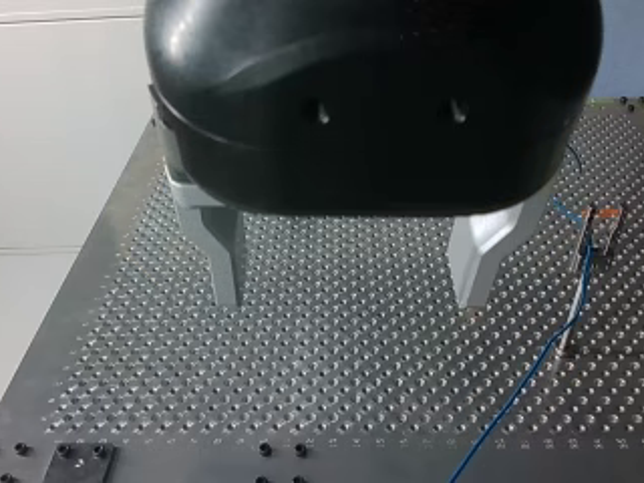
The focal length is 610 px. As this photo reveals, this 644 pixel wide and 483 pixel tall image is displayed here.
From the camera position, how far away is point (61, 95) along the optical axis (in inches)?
61.91

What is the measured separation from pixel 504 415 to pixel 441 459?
0.074 meters

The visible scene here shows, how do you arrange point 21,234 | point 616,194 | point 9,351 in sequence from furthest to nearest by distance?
point 21,234, point 9,351, point 616,194

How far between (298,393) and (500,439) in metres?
0.179

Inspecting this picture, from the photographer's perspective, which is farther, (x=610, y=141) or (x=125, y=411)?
(x=610, y=141)

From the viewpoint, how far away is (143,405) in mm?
555

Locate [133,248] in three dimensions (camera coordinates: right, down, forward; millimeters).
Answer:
(-231, 9, 747)

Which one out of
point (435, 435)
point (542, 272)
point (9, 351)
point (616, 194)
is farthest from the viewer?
point (9, 351)

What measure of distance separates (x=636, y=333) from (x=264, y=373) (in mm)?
368

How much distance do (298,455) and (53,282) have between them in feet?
4.769

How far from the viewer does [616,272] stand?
0.683 metres

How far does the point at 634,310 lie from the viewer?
63.4 centimetres

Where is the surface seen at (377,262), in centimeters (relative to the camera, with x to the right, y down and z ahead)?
(6.4, 2.5, 71.1)

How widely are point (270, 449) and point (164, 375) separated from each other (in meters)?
0.139

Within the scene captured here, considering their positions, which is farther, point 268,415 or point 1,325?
point 1,325

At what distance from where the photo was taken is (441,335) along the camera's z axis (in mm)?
615

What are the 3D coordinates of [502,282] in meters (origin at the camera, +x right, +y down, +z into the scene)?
(0.197, 0.045, 0.675)

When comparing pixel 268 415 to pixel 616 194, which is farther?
pixel 616 194

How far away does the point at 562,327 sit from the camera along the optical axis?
620mm

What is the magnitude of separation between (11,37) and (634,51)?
1.355m

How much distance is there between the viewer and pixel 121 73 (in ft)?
5.060

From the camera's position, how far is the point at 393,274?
692 mm

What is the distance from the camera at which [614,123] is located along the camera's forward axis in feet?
3.151
